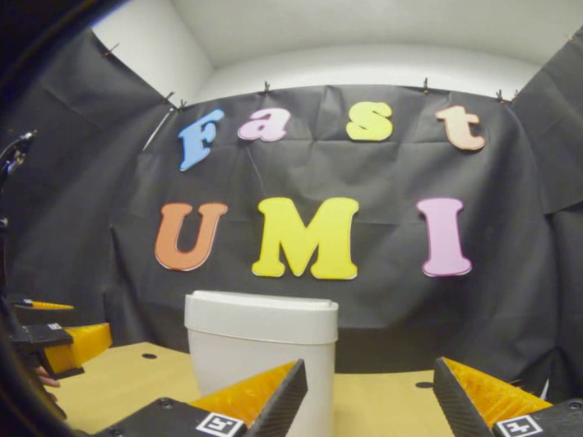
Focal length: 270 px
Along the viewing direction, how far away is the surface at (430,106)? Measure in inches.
37.4
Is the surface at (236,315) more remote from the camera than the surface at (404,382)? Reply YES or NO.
NO
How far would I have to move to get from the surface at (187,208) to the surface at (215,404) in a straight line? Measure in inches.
41.7
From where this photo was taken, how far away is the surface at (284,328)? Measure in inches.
10.8
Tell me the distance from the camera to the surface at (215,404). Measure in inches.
3.4
